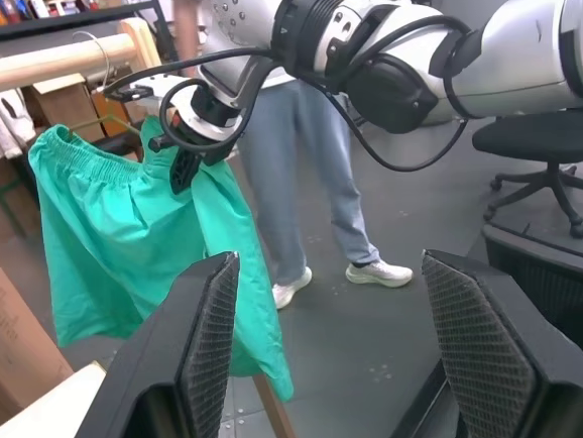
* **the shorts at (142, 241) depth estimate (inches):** 17
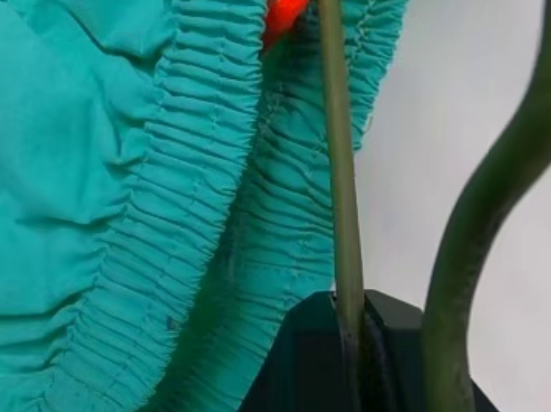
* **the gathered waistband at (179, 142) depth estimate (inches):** 4
